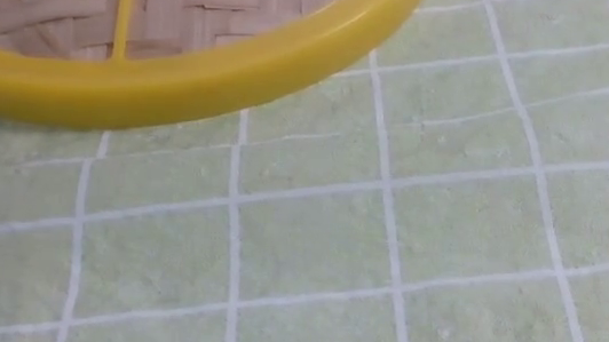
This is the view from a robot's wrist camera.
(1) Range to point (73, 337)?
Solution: That's 11.8 inches.
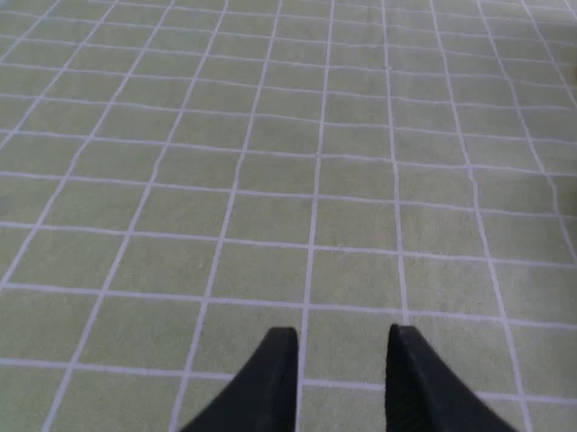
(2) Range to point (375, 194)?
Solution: That's 12.5 inches.
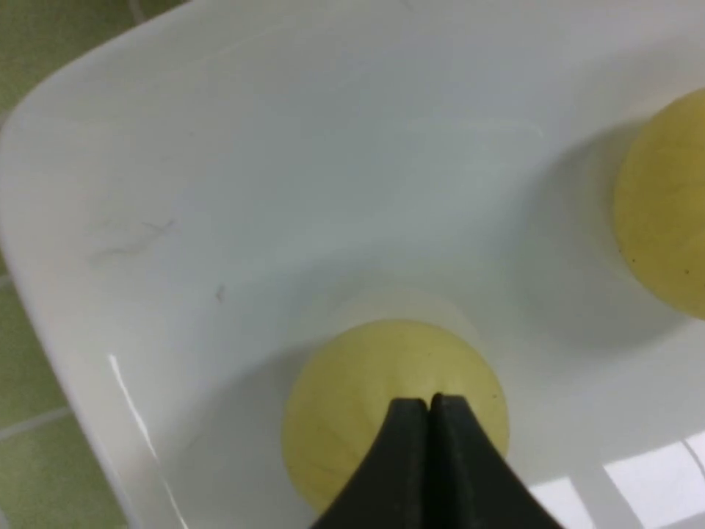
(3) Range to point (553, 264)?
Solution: That's 6.9 inches.
